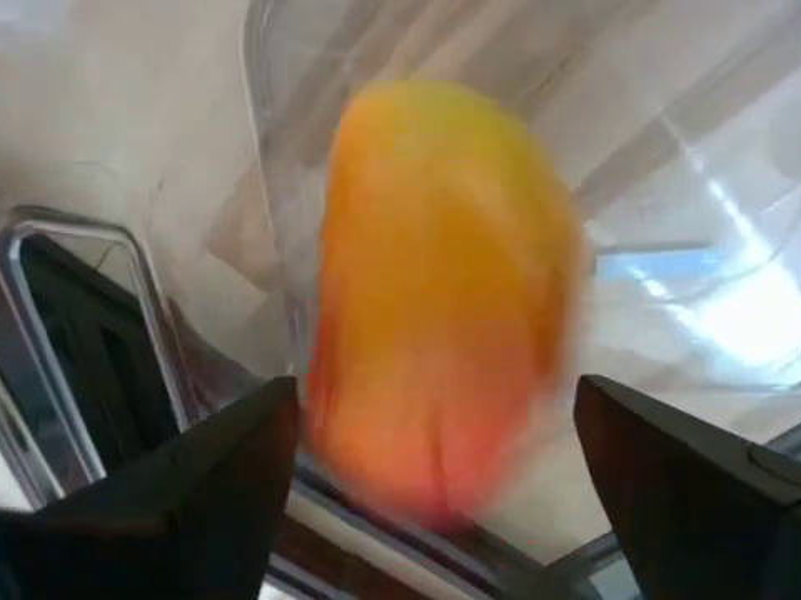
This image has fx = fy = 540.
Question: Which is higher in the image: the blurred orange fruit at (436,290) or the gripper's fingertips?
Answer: In the image, the blurred orange fruit at (436,290) appears higher than the gripper's fingertips.

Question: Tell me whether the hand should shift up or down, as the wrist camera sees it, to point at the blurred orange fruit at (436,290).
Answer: It has to go up to point at the blurred orange fruit at (436,290).

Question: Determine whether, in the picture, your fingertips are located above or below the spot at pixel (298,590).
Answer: The fingertips appear above the spot at pixel (298,590) in the picture.

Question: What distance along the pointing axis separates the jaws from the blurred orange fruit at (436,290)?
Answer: It's 7 mm.

